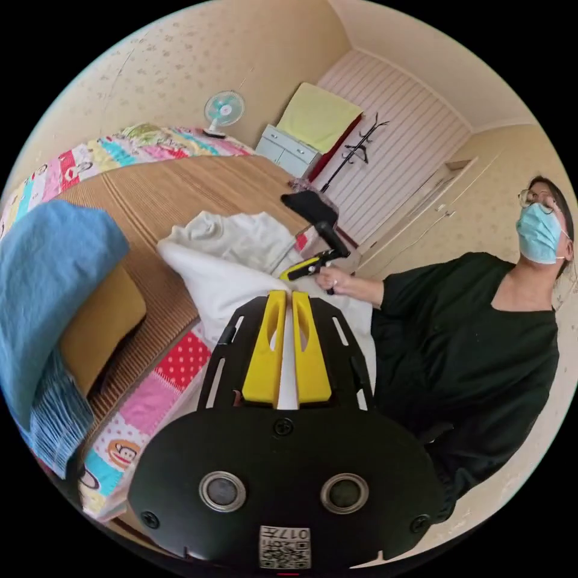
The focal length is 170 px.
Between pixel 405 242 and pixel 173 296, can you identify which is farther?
pixel 405 242

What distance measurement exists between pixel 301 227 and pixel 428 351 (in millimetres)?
805

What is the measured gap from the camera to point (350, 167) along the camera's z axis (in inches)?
83.21

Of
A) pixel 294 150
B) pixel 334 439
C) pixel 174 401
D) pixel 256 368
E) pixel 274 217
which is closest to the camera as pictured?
pixel 334 439

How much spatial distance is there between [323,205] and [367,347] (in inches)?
39.84

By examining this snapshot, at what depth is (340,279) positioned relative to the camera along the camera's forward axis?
520 millimetres

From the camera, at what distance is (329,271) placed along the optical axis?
520 mm

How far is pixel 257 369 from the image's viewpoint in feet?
0.231

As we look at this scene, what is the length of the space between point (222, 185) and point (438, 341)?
1.078 meters

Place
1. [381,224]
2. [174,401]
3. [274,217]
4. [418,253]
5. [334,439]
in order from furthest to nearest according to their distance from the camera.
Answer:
[381,224] > [418,253] > [274,217] > [174,401] > [334,439]

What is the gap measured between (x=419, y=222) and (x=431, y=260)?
2.593ft

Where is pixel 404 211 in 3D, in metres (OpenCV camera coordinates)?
(1.806, -1.335, 2.181)

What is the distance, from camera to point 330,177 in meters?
2.301

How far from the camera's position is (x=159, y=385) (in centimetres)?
25.3

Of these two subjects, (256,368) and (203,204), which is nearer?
(256,368)

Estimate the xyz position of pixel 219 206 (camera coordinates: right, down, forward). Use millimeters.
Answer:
(-310, -377, 633)

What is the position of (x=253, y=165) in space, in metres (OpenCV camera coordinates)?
(-0.295, -0.999, 1.076)

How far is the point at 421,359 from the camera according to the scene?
1.104 feet

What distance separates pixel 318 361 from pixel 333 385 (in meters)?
0.014

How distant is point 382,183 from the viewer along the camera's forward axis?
6.916 ft

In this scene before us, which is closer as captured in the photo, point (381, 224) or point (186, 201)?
point (186, 201)

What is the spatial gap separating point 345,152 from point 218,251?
270.2 centimetres

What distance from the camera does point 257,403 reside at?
0.060 m
